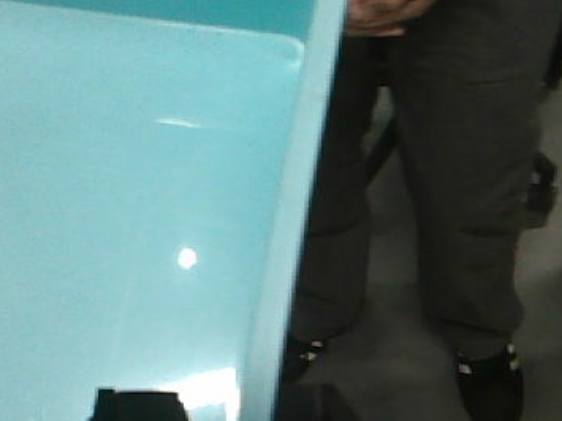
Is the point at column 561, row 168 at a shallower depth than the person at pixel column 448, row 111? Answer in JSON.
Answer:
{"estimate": false}
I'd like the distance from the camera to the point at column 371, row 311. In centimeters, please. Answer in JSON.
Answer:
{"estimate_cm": 146.3}
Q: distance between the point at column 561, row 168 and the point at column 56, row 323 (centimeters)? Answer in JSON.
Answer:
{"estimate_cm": 161.0}
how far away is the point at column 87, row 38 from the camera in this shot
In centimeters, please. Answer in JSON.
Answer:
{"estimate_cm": 23.2}
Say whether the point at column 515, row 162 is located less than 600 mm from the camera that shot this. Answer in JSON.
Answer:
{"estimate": false}
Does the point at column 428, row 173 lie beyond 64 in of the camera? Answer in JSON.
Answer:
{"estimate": false}
